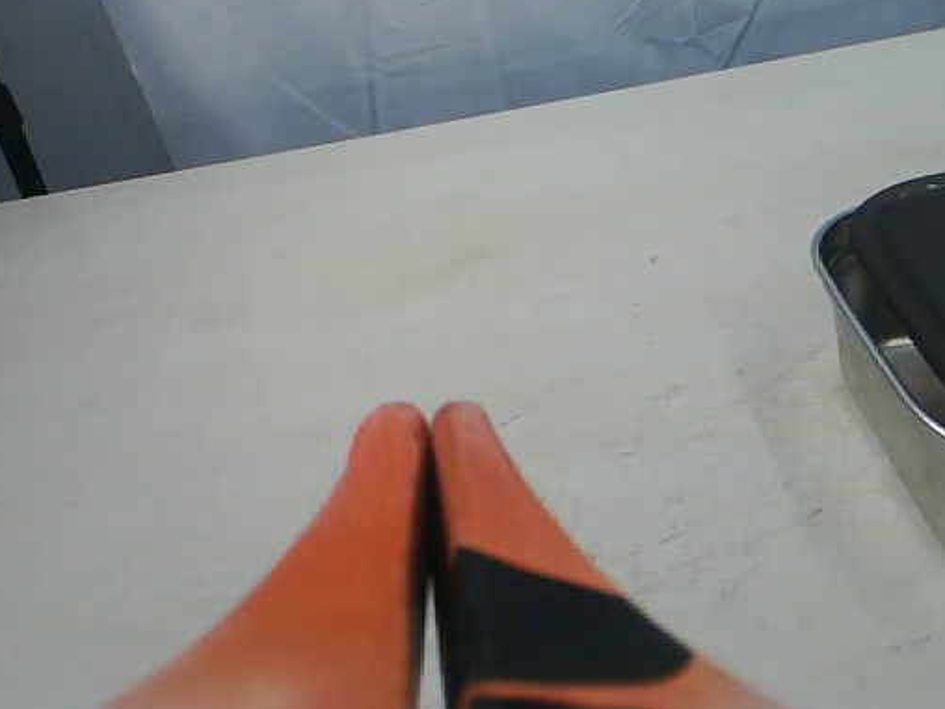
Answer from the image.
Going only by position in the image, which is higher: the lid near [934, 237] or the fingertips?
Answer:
In the image, the lid near [934, 237] appears higher than the fingertips.
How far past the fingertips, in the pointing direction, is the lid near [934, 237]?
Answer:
About 9.9 inches, forward only.
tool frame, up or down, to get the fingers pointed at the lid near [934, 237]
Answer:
The gripper should go down.
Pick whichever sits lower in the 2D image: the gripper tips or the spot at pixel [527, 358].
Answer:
The gripper tips are lower in the 2D image.
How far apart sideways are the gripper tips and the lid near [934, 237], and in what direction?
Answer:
Estimate: 8.2 inches right.
